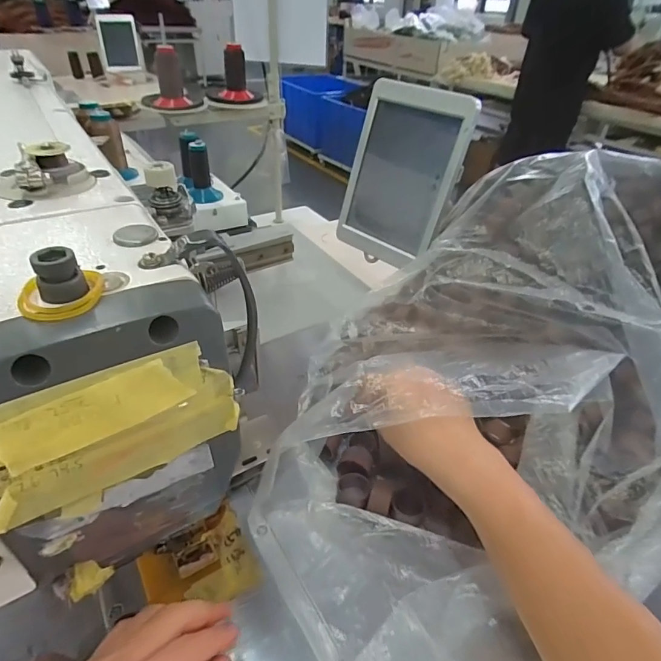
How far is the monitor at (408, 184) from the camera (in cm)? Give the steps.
Edges: (429, 86), (383, 262)
Physical size ≈ 23.3 cm
Size in pixels = √((429 − 383)² + (262 − 86)²) = 182 px
Focal length ≈ 440 px
Depth = focal length × physical size / size in pixels = 440 × 23.3 / 182 = 56.3 cm
